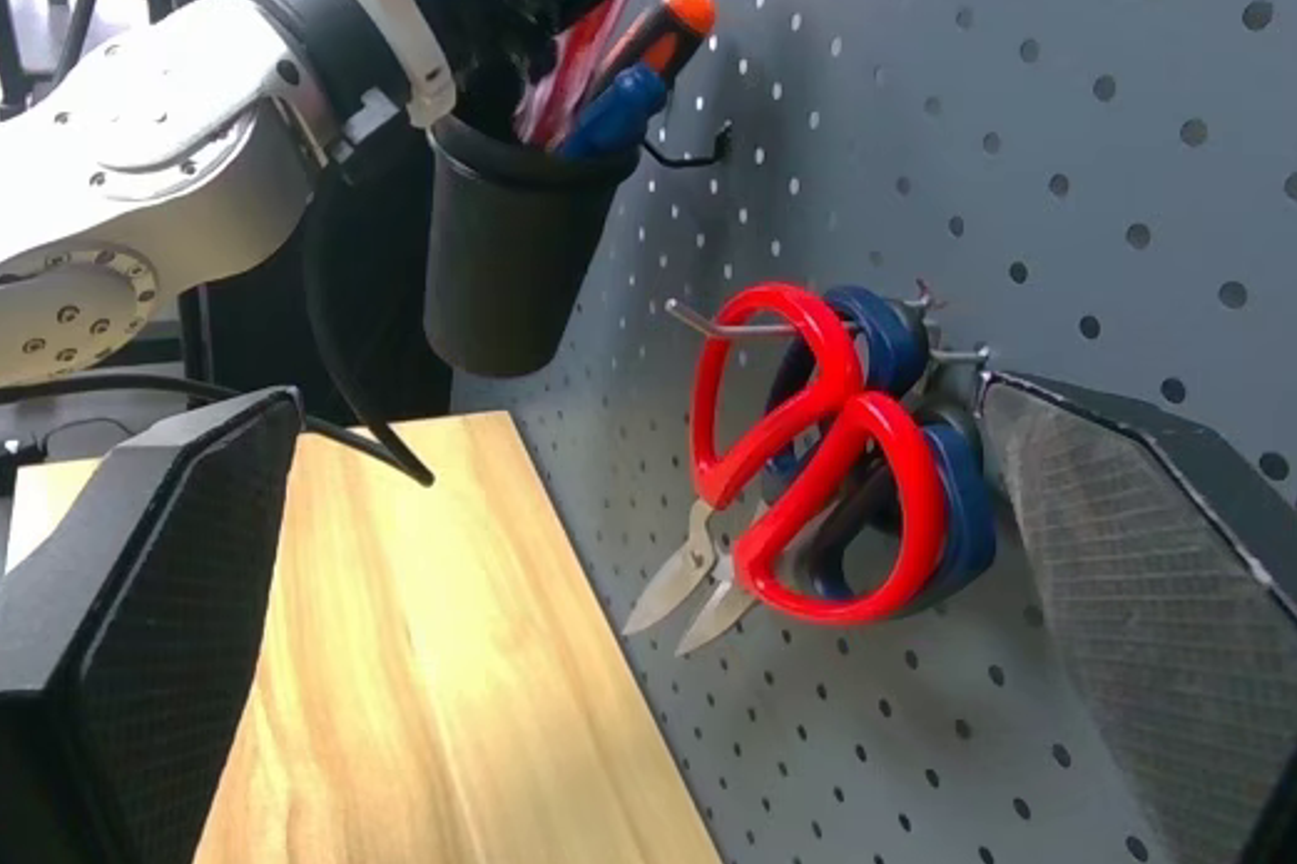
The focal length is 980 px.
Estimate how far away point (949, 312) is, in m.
0.26
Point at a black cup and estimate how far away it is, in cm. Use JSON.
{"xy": [519, 212], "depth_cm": 34.7}
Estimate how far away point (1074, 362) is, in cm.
22.1
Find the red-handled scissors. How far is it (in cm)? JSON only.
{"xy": [860, 417], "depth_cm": 22.4}
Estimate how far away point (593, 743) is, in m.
0.45
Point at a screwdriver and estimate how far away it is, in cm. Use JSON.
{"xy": [668, 33], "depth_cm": 33.6}
